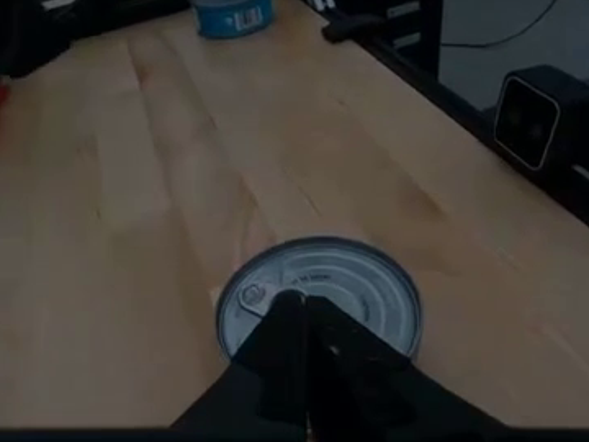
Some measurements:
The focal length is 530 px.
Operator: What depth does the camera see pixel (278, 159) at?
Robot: ~36.5 centimeters
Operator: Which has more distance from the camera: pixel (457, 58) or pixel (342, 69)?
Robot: Pixel (457, 58)
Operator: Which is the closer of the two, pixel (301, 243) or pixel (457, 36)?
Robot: Pixel (301, 243)
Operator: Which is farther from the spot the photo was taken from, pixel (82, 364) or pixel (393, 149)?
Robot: Pixel (393, 149)
